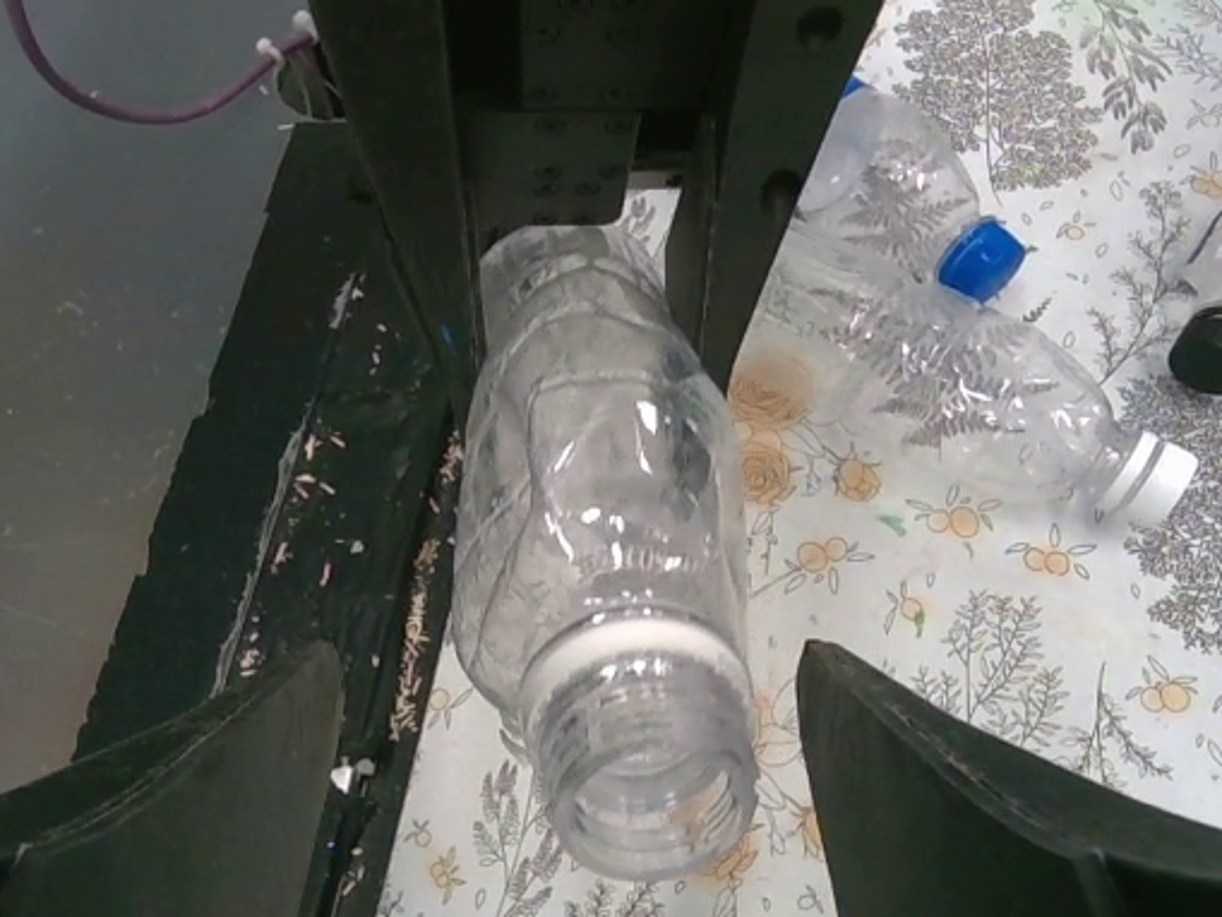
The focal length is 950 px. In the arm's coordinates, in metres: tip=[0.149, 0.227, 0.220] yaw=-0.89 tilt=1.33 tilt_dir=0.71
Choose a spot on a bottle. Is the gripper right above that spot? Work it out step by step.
Bottle: at (601, 560)
Spot straight below the gripper: (568, 667)
Error right in the picture ≈ 0.007 m
Error up in the picture ≈ 0.009 m
Picture right, in the arm's axes = (cos(yaw), sin(yaw)) = (cos(-0.89), sin(-0.89)) = (0.629, -0.777)
Picture up, in the arm's axes = (-sin(yaw), cos(yaw)) = (0.777, 0.629)
Move = error right × picture right + error up × picture up = 0.007 × (0.629, -0.777) + 0.009 × (0.777, 0.629) = (0.011, 0.000) m
Target = tip + move = (0.149, 0.227) + (0.011, 0.000) = (0.160, 0.227) m
Length of the move = √(0.011² + 0.000²) = 0.011 m
Lined up (within 0.02 m)? 0.011 < 0.02, so yes
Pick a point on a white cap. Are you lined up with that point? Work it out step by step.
White cap: at (1155, 476)
Spot straight below the gripper: (568, 667)
Error right in the picture ≈ 0.181 m
Error up in the picture ≈ 0.114 m
Picture right, in the arm's axes = (cos(yaw), sin(yaw)) = (cos(-0.89), sin(-0.89)) = (0.629, -0.777)
Picture up, in the arm's axes = (-sin(yaw), cos(yaw)) = (0.777, 0.629)
Move = error right × picture right + error up × picture up = 0.181 × (0.629, -0.777) + 0.114 × (0.777, 0.629) = (0.202, -0.069) m
Target = tip + move = (0.149, 0.227) + (0.202, -0.069) = (0.351, 0.158) m
Length of the move = √(0.202² + (-0.069)²) = 0.213 m
Lined up (within 0.02 m)? 0.213 ≥ 0.02, so no
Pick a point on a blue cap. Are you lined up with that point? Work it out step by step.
Blue cap: at (978, 265)
Spot straight below the gripper: (568, 667)
Error right in the picture ≈ 0.141 m
Error up in the picture ≈ 0.214 m
Picture right, in the arm's axes = (cos(yaw), sin(yaw)) = (cos(-0.89), sin(-0.89)) = (0.629, -0.777)
Picture up, in the arm's axes = (-sin(yaw), cos(yaw)) = (0.777, 0.629)
Move = error right × picture right + error up × picture up = 0.141 × (0.629, -0.777) + 0.214 × (0.777, 0.629) = (0.255, 0.025) m
Target = tip + move = (0.149, 0.227) + (0.255, 0.025) = (0.404, 0.252) m
Length of the move = √(0.255² + 0.025²) = 0.256 m
Lined up (within 0.02 m)? 0.256 ≥ 0.02, so no
